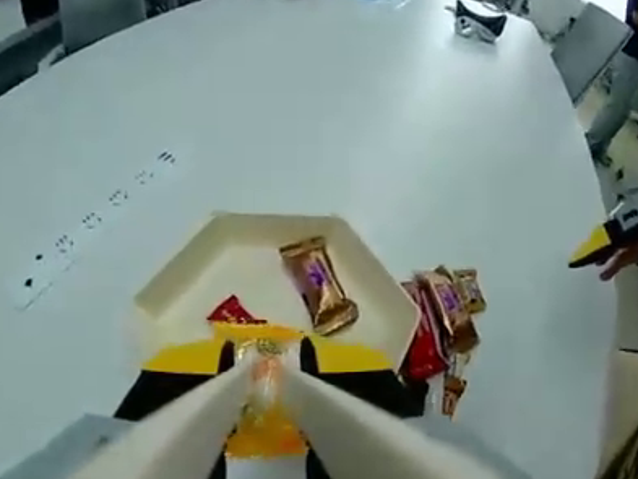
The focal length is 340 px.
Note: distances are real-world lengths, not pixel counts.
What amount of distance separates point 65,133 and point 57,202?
0.526 feet

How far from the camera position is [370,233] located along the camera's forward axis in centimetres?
33.9

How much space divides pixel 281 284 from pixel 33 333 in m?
0.24

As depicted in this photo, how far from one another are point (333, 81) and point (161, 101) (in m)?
0.29

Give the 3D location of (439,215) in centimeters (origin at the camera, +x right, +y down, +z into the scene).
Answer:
(13.3, -2.3, 36.2)

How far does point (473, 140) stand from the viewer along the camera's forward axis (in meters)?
0.46

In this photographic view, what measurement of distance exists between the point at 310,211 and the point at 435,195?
14.9 cm

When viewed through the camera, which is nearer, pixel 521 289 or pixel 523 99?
pixel 521 289

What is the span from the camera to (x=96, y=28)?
1153mm

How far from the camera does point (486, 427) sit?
0.23 metres

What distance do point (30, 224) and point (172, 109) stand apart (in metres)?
0.27

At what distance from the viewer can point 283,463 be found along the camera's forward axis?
0.671ft

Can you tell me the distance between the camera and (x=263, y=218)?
300mm

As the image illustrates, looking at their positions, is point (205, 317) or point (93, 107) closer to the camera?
point (205, 317)

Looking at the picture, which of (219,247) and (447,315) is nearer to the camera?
(447,315)

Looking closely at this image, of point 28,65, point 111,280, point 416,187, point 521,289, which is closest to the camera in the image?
point 111,280

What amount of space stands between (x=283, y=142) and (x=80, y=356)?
0.33 m

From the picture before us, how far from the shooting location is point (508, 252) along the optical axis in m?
0.34

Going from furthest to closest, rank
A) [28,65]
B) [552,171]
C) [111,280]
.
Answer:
[28,65] → [552,171] → [111,280]

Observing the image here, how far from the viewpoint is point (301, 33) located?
68.5cm

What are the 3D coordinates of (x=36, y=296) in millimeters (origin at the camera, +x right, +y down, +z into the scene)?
(-266, 68, 246)

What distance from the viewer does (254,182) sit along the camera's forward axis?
0.37 m

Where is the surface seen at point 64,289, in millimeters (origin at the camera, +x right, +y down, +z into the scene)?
(-235, 57, 257)
